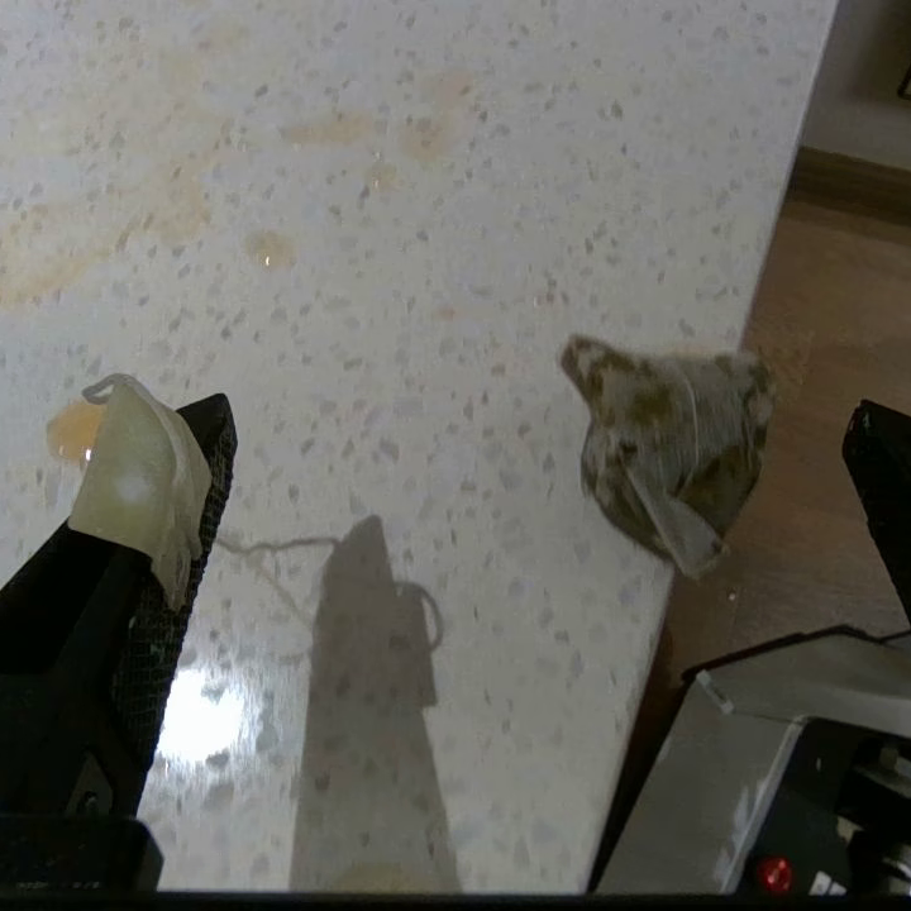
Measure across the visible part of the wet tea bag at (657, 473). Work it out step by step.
Actual span ≈ 3.5 cm
Endpoints: (649, 549), (670, 352)
Span in the image = √((670 − 649)² + (549 − 352)²) = 198 px
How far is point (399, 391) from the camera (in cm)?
16.7
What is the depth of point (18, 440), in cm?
16.6
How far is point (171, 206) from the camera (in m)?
0.189
